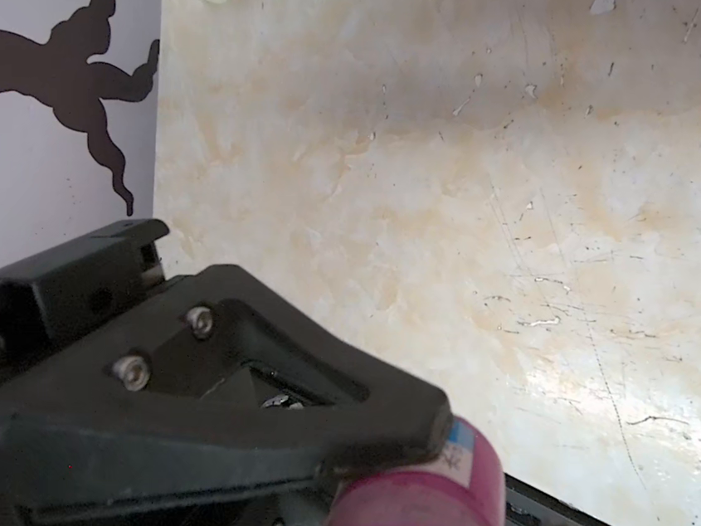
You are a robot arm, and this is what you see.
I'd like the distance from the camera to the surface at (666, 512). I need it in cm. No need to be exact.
27 cm

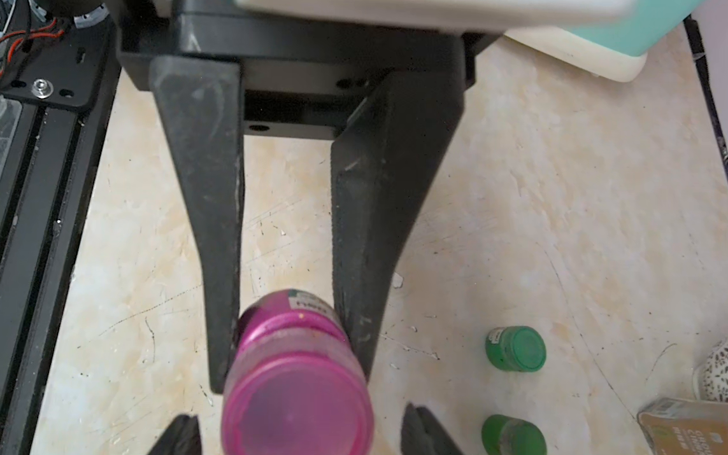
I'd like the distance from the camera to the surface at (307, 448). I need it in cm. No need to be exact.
10 cm

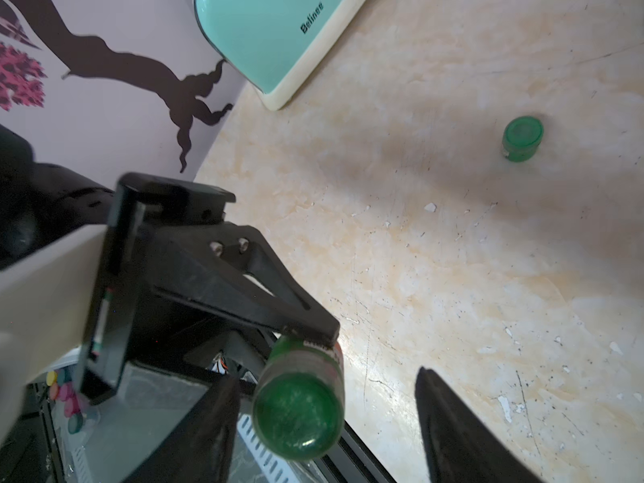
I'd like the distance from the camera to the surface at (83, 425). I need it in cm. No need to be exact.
56 cm

